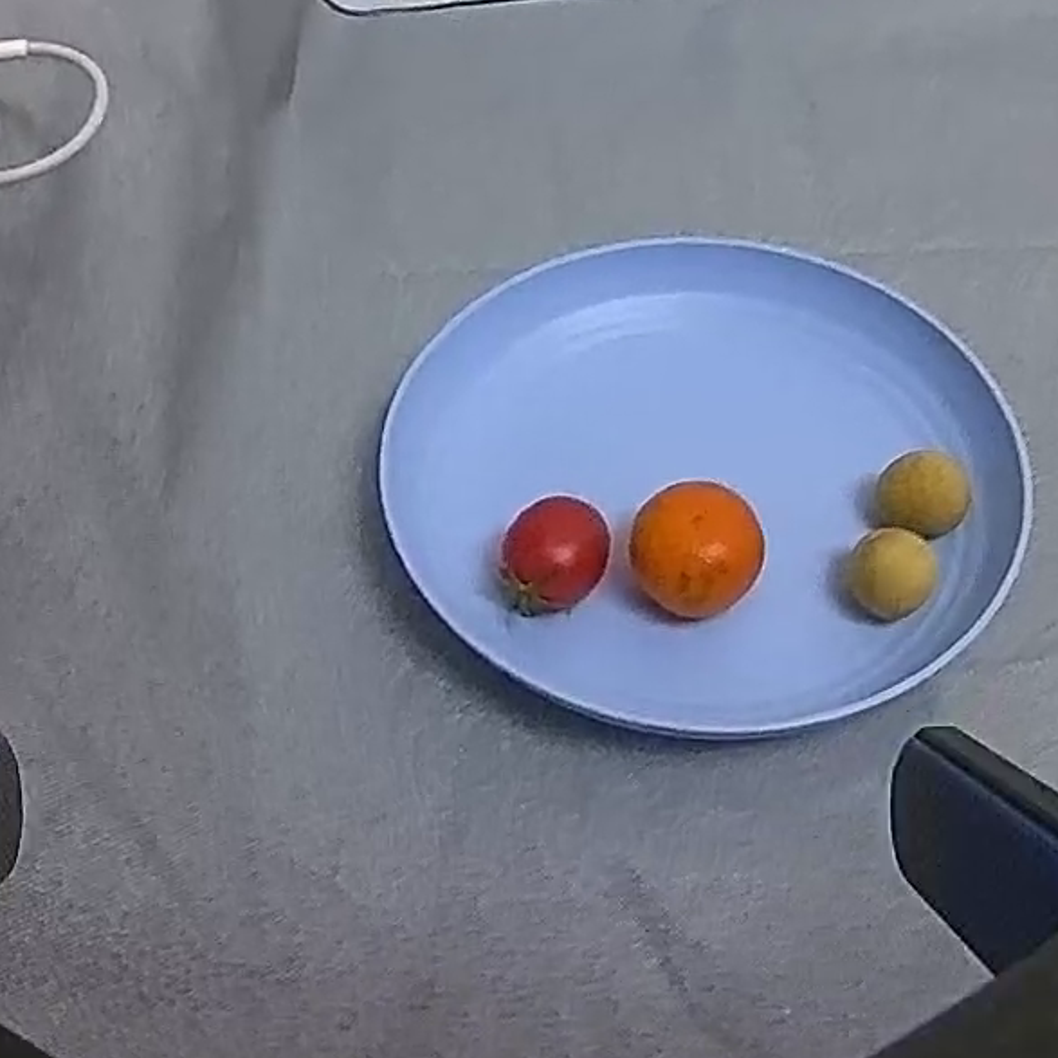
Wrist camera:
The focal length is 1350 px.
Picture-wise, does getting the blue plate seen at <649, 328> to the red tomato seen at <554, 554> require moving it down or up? down
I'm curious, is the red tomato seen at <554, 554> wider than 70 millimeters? nope
